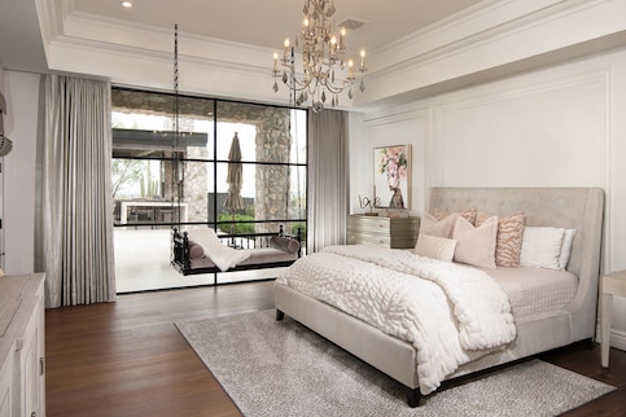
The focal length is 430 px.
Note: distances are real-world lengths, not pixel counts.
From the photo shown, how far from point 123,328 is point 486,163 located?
408cm

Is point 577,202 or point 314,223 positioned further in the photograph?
point 314,223

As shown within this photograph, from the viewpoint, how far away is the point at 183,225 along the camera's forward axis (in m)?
5.69

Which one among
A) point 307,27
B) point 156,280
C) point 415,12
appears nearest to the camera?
point 307,27

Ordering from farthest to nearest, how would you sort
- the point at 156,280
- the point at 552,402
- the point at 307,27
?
the point at 156,280
the point at 307,27
the point at 552,402

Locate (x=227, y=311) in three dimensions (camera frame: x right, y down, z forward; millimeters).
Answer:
(-910, 1093, 4581)

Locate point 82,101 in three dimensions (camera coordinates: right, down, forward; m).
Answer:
(-2.62, -1.22, 4.81)

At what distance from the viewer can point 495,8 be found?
3927 millimetres

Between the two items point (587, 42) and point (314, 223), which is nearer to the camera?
point (587, 42)

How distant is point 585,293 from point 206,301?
3.79m

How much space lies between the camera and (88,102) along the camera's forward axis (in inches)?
190

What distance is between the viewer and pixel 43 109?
472 centimetres

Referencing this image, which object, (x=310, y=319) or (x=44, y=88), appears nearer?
(x=310, y=319)

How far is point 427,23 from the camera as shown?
4508 mm

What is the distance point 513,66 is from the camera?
408cm

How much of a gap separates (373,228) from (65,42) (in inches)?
168

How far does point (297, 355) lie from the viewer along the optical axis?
336cm

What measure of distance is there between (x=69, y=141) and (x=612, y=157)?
17.7 ft

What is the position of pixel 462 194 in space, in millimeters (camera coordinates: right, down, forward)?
(1699, -158, 4845)

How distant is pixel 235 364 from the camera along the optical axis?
10.5 ft

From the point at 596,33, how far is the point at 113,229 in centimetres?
516

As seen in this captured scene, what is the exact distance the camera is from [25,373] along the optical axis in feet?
4.94

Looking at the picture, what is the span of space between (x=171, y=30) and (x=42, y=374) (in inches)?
153
